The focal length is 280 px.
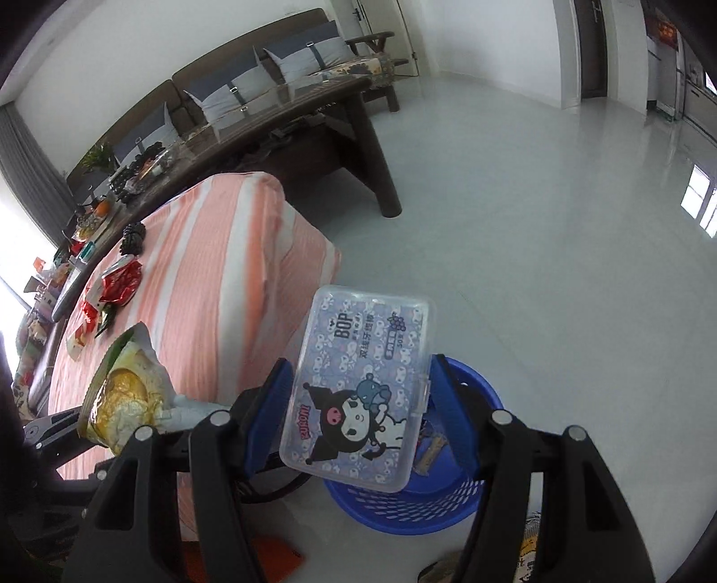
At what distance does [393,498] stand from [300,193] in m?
1.206

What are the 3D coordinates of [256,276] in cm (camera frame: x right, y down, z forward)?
(-9.9, -2.2, 25.8)

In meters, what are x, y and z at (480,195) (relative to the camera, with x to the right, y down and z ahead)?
(0.445, -0.374, 0.880)

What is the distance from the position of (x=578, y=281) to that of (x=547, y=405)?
0.371m

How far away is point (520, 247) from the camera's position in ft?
2.339

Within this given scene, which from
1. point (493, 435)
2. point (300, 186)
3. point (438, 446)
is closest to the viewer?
point (493, 435)

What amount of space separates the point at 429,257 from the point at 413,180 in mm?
428

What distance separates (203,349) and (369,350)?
16.8 centimetres

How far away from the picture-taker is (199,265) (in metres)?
0.284

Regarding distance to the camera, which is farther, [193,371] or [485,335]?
[485,335]

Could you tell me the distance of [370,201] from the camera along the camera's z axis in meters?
1.014

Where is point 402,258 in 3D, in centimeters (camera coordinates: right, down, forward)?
(13.2, -12.0, 81.2)

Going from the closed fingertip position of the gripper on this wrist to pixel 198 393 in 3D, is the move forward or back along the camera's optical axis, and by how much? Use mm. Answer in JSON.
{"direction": "forward", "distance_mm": 63}

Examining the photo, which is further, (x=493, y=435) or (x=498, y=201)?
(x=498, y=201)

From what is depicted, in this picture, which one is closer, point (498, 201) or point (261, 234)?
point (261, 234)

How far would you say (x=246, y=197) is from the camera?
0.351m

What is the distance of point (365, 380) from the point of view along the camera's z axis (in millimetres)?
112

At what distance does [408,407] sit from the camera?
0.105 meters

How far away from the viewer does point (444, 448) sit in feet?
1.547

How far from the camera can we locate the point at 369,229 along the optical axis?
0.925 metres

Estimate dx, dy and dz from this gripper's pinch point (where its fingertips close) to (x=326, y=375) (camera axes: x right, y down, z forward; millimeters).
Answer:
(-15, -3, -13)

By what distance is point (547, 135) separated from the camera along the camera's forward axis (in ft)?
3.350

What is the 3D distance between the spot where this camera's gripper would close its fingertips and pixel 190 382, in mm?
158

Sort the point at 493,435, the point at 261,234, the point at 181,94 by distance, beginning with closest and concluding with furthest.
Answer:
the point at 493,435 < the point at 261,234 < the point at 181,94

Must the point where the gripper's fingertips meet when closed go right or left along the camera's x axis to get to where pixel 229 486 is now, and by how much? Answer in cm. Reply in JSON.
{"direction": "left", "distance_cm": 3.1}

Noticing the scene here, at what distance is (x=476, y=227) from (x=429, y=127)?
890mm

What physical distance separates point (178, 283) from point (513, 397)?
2.124 feet
